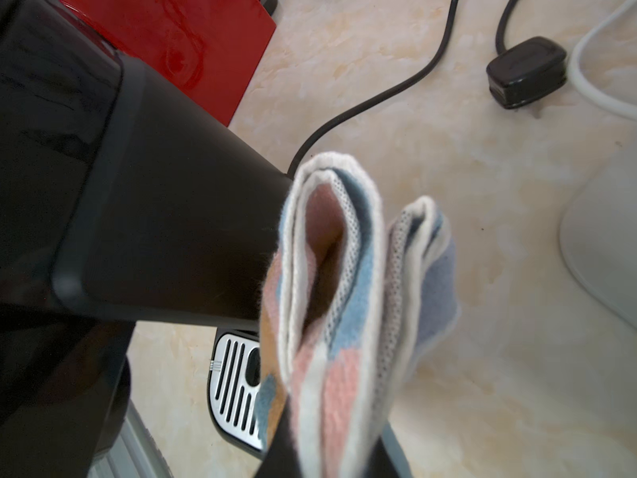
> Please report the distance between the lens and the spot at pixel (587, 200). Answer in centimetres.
17.1
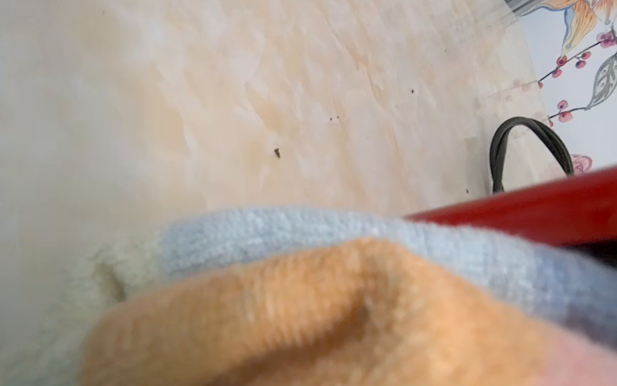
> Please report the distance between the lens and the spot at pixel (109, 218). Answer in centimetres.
12.3
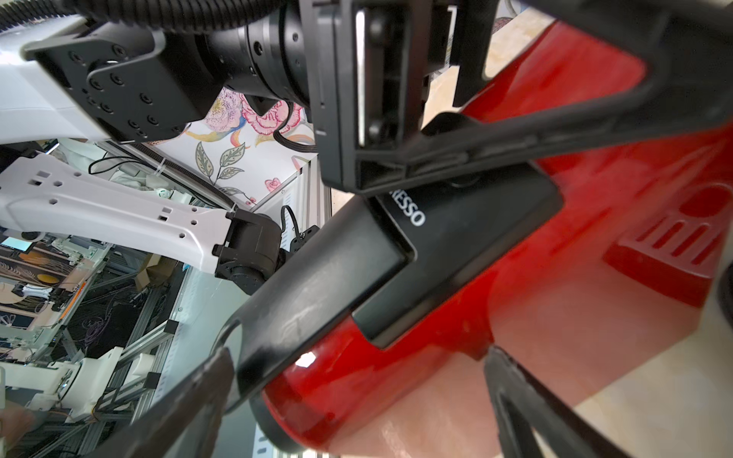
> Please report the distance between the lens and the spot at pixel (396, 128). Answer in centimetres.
6.9
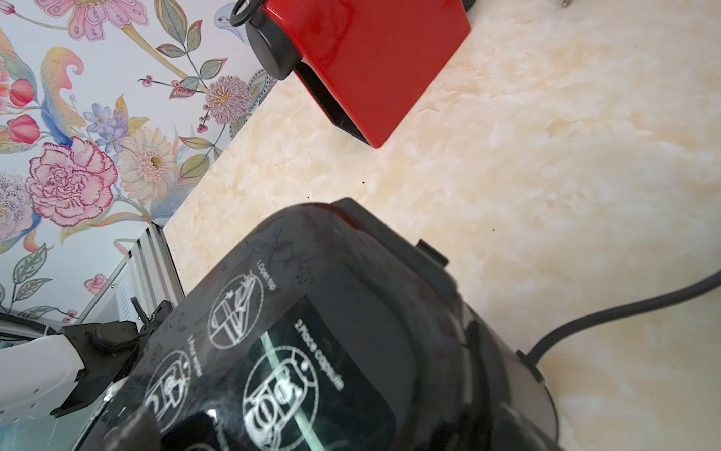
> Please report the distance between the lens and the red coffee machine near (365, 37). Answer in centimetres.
36.4
